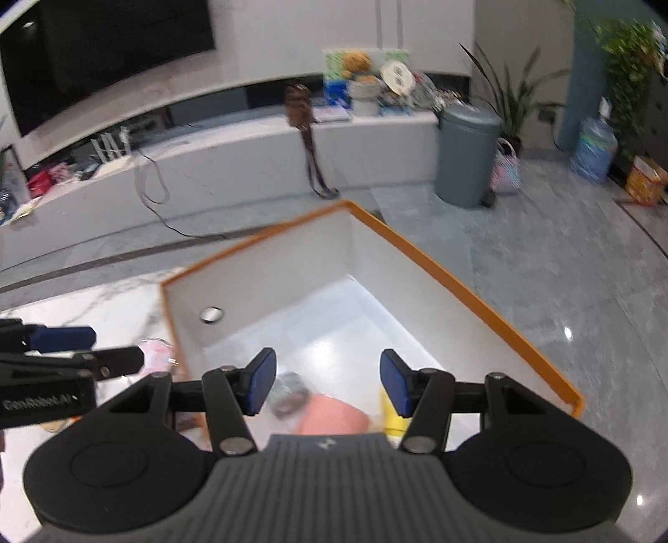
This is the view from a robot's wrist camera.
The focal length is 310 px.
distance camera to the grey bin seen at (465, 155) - 106.1 centimeters
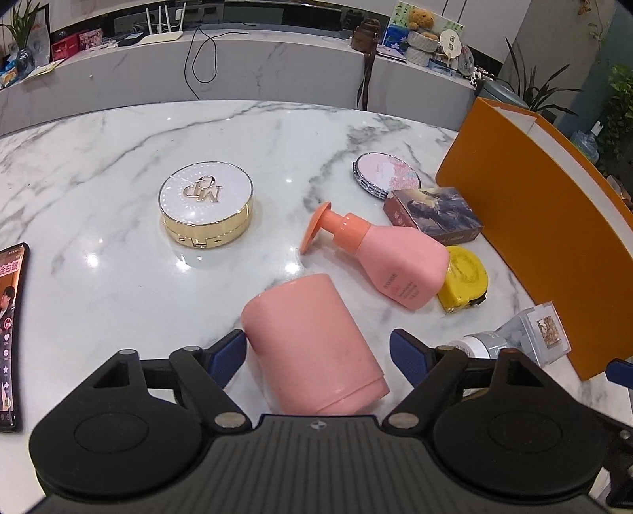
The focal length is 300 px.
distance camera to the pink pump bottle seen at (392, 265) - 19.0 centimeters
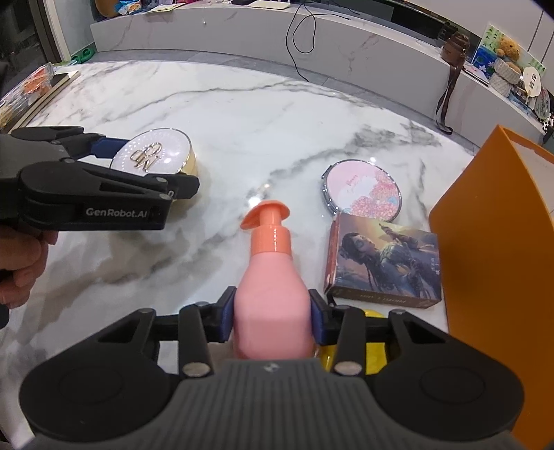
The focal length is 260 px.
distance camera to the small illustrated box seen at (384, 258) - 16.7 centimeters
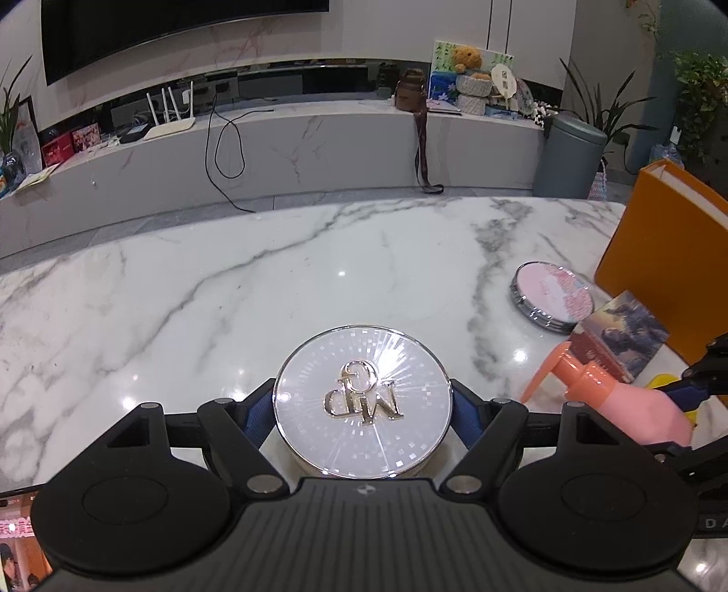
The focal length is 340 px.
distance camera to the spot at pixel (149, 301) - 22.6 centimeters
